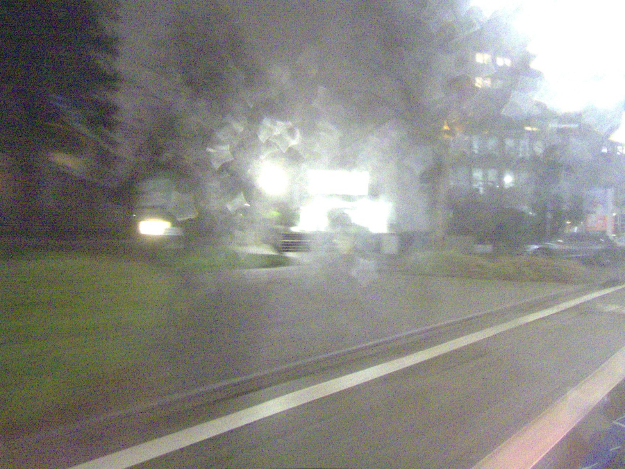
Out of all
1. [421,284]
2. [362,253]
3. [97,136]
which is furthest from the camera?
[97,136]

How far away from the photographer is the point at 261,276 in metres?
10.6

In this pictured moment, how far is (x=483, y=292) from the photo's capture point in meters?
9.28

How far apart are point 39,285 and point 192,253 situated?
12.5m

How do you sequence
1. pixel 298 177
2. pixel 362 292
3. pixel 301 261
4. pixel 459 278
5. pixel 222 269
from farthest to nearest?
pixel 298 177 → pixel 301 261 → pixel 222 269 → pixel 459 278 → pixel 362 292

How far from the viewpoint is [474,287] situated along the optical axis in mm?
9908

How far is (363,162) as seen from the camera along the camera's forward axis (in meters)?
44.3

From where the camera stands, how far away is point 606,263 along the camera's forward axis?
17.7m

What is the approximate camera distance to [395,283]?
10.2 meters

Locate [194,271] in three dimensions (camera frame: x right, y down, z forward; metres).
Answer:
(-3.51, 1.04, 11.57)

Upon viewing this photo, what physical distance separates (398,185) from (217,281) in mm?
28531

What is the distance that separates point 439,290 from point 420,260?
3175 millimetres

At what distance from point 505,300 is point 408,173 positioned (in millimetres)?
28711

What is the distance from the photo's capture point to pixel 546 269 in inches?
468

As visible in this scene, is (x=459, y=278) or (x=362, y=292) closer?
(x=362, y=292)

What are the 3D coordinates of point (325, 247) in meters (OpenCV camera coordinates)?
(0.78, 0.75, 22.48)

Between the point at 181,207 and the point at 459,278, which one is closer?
the point at 459,278

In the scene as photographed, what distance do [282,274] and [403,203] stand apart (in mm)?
26515

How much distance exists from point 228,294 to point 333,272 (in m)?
4.23

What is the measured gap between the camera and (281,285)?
918cm

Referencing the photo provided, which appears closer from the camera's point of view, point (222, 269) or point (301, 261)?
point (222, 269)

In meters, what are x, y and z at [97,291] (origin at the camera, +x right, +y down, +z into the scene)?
(-2.57, 0.66, 4.67)

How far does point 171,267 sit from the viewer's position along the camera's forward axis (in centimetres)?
1200
